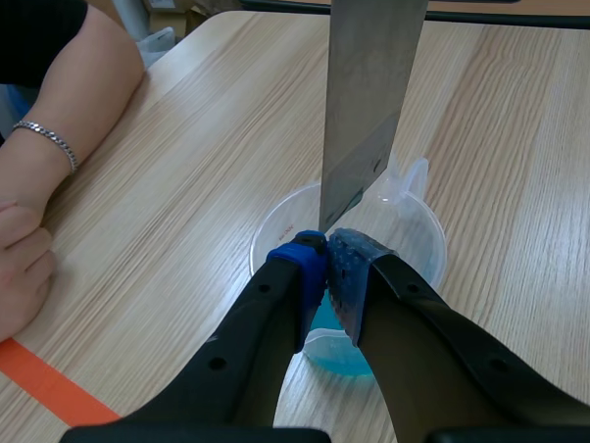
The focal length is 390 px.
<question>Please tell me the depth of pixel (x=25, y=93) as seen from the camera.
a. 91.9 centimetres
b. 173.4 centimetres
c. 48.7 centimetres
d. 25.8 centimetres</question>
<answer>c. 48.7 centimetres</answer>
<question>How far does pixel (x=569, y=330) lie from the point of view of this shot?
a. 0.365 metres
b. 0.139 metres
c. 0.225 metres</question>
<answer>c. 0.225 metres</answer>
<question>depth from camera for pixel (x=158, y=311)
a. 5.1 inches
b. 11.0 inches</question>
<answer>b. 11.0 inches</answer>
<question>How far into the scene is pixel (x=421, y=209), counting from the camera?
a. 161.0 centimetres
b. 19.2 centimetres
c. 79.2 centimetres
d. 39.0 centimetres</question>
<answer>b. 19.2 centimetres</answer>
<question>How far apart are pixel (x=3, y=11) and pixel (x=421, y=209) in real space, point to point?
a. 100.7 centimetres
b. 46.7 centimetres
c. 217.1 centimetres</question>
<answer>b. 46.7 centimetres</answer>
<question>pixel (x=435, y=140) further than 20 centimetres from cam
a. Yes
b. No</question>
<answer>a. Yes</answer>
